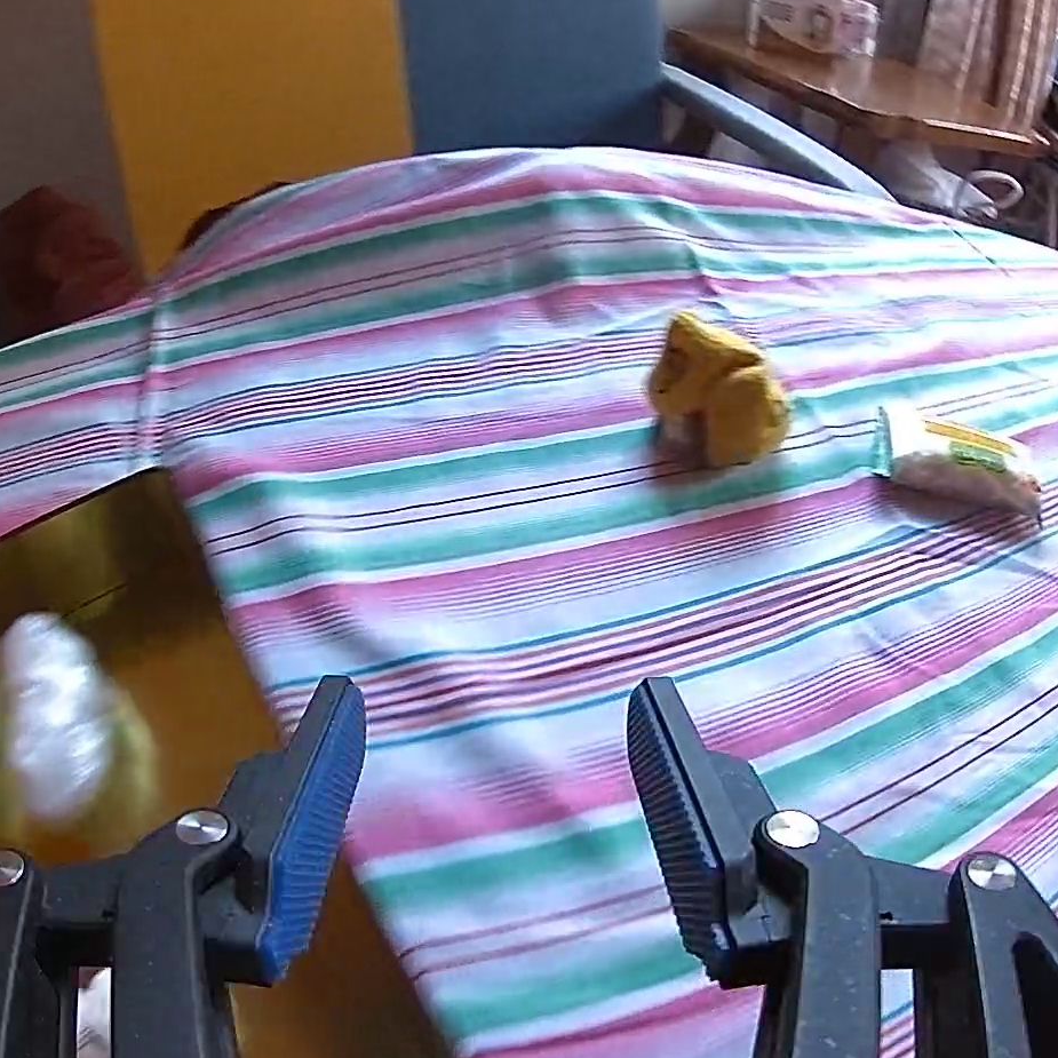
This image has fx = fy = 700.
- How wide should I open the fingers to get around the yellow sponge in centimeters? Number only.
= 6.8
